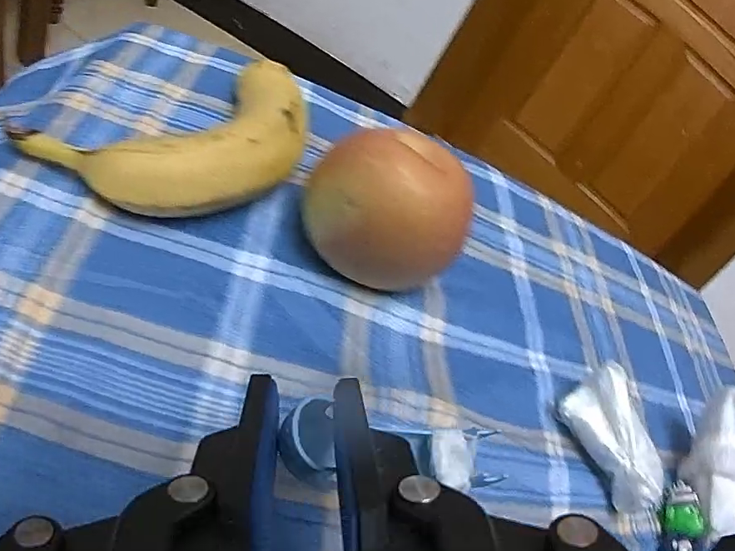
Is the round orange-brown fruit seen at [389, 203] small enough across to fit a 4 centimetres opening?

No.

Give me the depth of the banana seen at [213, 169]. [centimetres] No need to be exact. Digits only.

19

Depth to the round orange-brown fruit seen at [389, 203], please. [centimetres] No need to be exact. Digits only.

18

